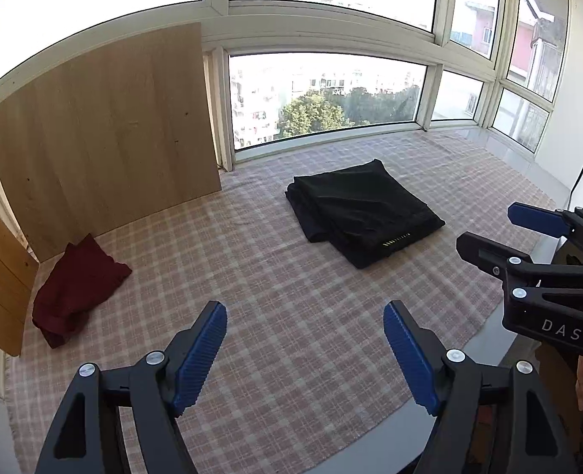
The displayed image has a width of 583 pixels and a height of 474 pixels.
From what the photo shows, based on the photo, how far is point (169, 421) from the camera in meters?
0.053

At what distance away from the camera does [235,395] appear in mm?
271

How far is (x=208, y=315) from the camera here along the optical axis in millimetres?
107

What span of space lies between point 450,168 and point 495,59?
3.238 feet

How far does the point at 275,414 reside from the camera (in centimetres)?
25.6

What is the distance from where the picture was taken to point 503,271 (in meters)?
0.088

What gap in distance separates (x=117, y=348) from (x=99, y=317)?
74 mm

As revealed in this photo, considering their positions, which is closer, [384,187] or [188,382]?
[188,382]

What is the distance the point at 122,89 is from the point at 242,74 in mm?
294

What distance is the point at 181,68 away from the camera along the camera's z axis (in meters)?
0.392

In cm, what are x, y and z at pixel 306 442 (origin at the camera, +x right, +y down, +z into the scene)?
(1.3, 23.7, 23.0)

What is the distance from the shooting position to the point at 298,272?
41.1cm

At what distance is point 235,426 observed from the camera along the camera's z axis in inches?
9.53

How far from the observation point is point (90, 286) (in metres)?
0.355

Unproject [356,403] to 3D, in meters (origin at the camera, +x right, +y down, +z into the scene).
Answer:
(0.076, 0.203, 0.263)

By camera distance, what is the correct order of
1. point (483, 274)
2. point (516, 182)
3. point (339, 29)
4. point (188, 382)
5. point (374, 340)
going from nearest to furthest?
point (188, 382), point (374, 340), point (483, 274), point (339, 29), point (516, 182)

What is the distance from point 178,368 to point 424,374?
0.084 metres

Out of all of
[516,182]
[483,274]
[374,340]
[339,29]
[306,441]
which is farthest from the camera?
[516,182]

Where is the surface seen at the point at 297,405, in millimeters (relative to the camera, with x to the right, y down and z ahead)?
(5, 201, 265)

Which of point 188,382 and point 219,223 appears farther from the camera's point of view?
point 219,223

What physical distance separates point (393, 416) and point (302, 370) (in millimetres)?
133

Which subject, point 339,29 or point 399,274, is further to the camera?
point 339,29

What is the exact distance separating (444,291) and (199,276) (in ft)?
1.335
